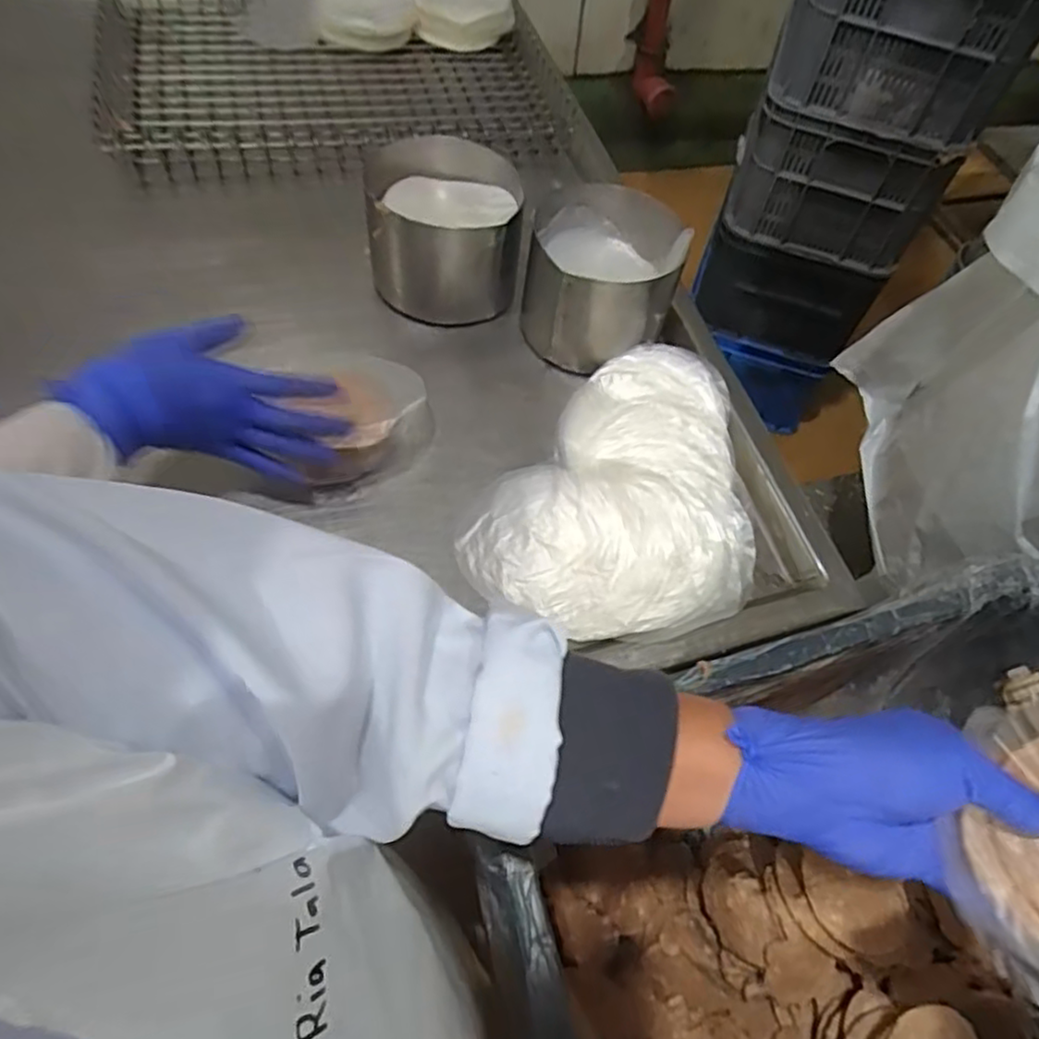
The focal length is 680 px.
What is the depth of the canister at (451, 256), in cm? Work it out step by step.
Edges: (443, 135), (443, 326)
Physical size ≈ 18.3 cm
Apparent size = 326 − 135 = 191 px
Depth = focal length × physical size / apparent size = 680 × 18.3 / 191 = 65.2 cm
